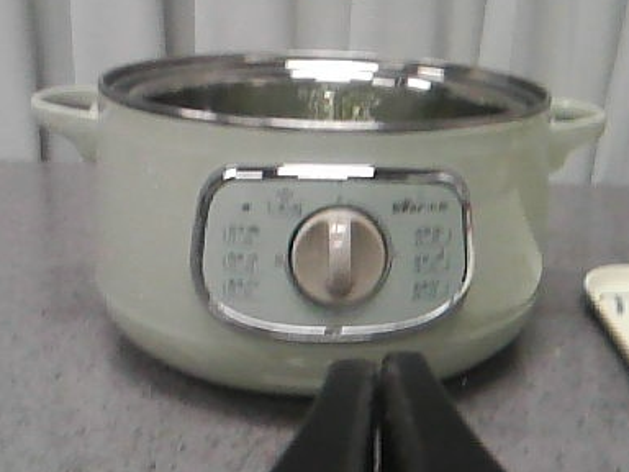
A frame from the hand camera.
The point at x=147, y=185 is 104 millimeters above the countertop.
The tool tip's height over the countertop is 139 millimeters.
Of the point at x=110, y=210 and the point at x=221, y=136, the point at x=110, y=210 is lower.
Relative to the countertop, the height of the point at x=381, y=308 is 62 millimeters.
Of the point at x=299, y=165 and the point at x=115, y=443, the point at x=299, y=165 is higher.
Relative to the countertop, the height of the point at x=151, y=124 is 131 millimeters.
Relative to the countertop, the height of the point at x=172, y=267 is 70 millimeters.
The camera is 204 millimeters above the countertop.
